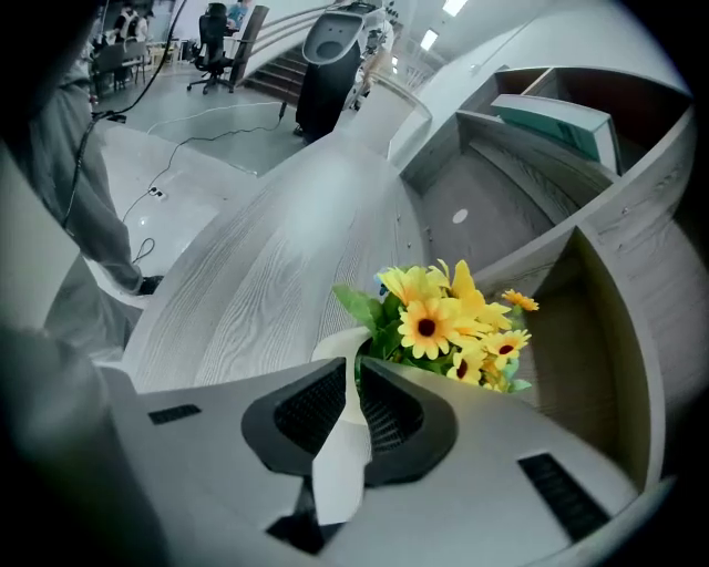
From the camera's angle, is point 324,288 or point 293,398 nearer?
point 293,398

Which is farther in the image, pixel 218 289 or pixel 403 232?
pixel 403 232

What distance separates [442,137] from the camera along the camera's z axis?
419mm

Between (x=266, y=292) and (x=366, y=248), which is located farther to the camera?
(x=366, y=248)

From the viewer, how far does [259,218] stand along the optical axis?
205 mm

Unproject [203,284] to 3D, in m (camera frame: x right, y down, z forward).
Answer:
(-0.163, 0.000, 0.143)

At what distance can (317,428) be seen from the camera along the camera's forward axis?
0.244 feet

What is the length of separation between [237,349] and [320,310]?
0.335 ft

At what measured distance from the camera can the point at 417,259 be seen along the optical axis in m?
0.368

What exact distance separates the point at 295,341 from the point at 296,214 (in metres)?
0.187

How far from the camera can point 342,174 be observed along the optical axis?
363mm

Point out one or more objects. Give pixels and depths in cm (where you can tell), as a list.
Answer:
- white vase [338,443]
- tabletop [288,266]: 20.3 cm
- blooms [443,320]
- teal book [554,122]

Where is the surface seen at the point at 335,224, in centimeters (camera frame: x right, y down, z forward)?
(-3.6, -10.3, 27.6)

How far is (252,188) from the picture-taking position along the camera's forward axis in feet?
0.705

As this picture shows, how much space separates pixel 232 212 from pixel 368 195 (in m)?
0.299

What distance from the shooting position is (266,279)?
0.182m

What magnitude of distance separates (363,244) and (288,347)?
207 mm

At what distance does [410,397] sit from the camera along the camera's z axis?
0.062 metres
